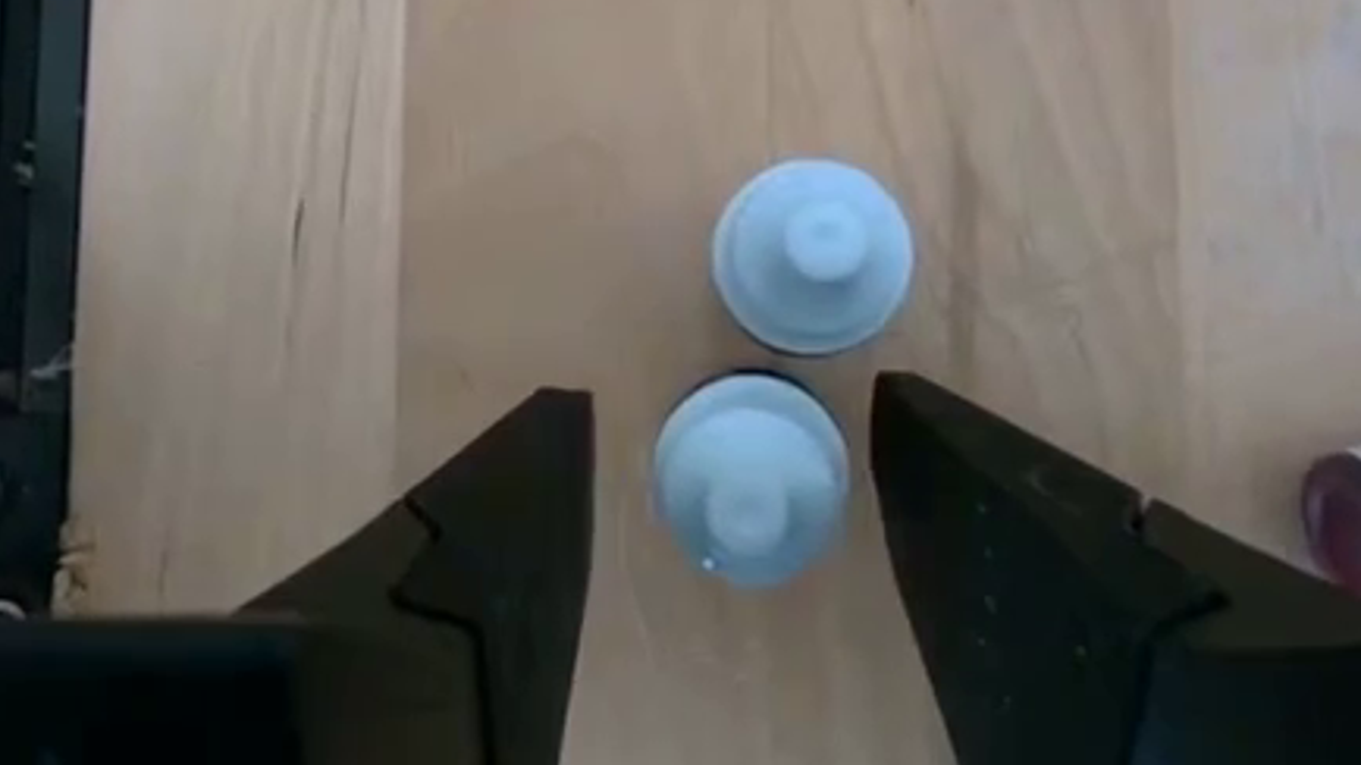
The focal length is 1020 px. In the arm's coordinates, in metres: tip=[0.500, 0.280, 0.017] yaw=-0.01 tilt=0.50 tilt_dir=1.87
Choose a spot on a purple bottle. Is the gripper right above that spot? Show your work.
Purple bottle: at (751, 481)
Going straight down, the gripper lands at: (735, 407)
Error right in the image ≈ 0.003 m
Error up in the image ≈ -0.005 m
Image right, in the arm's axes = (cos(yaw), sin(yaw)) = (cos(-0.01), sin(-0.01)) = (1.000, -0.010)
Image up, in the arm's axes = (-sin(yaw), cos(yaw)) = (0.010, 1.000)
Move = error right · image right + error up · image up = 0.003 · (1.000, -0.010) + (-0.005) · (0.010, 1.000) = (0.003, -0.005) m
New position = tip + move = (0.500, 0.280) + (0.003, -0.005) = (0.503, 0.275) m
Distance to move = √(0.003² + (-0.005)²) = 0.006 m
Lined up (within 0.02 m)? 0.006 < 0.02, so yes
